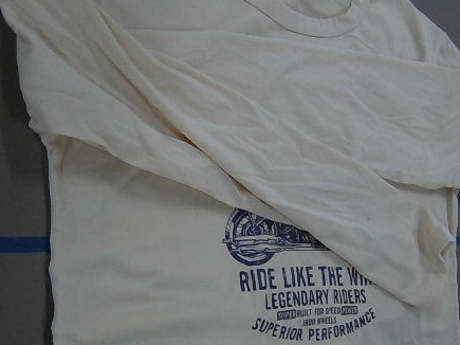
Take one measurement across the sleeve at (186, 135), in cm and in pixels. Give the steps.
Actual size: about 44.7 cm
Opposite edges: (11, 26), (439, 294)
Size in the image = sqrt((439 - 11)^2 + (294 - 26)^2) = 505 px
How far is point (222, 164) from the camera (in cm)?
39.0
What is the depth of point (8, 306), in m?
0.305
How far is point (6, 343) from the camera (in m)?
0.302
